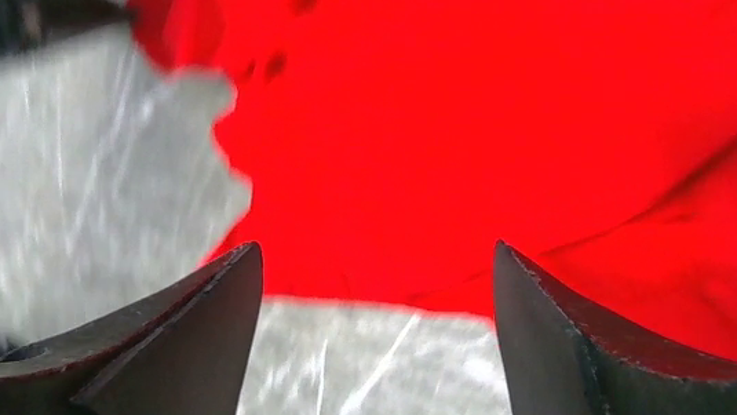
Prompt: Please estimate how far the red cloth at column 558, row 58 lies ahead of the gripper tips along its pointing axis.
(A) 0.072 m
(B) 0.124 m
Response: B

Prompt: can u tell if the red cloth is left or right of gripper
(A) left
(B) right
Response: B

